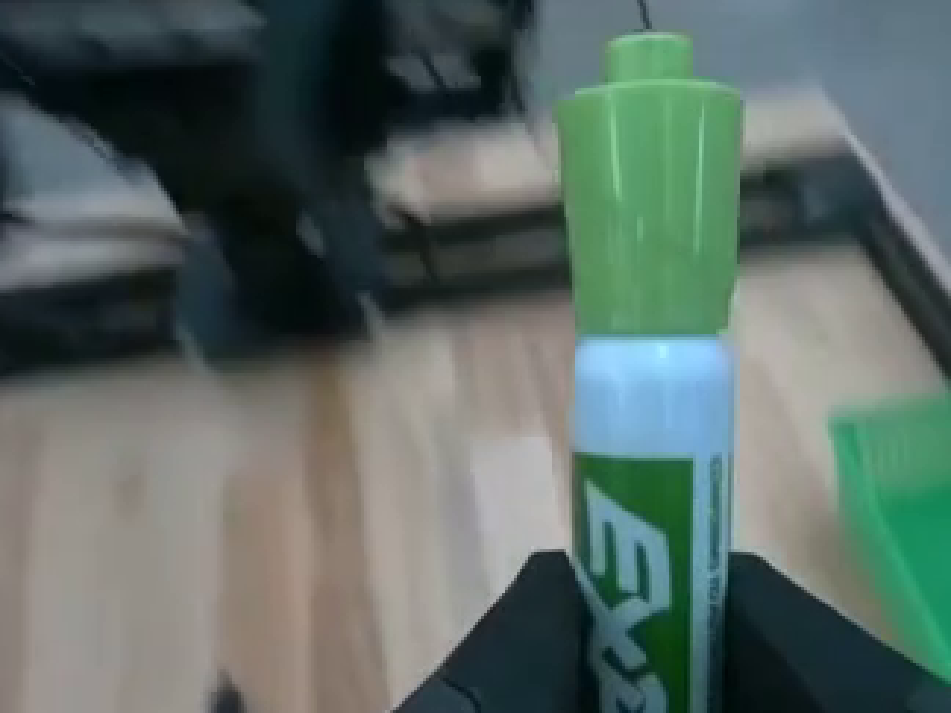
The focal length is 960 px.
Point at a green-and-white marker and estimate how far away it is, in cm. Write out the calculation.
Location: (653, 124)
Opposite edges: (576, 490), (729, 490)
Span in the image = 729 - 576 = 153 px
True span ~ 1.4 cm
Depth = focal length * true span / span in the image = 960 * 1.4 / 153 = 8.8 cm
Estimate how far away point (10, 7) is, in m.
0.20
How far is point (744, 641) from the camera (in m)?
0.09
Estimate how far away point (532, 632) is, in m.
0.08
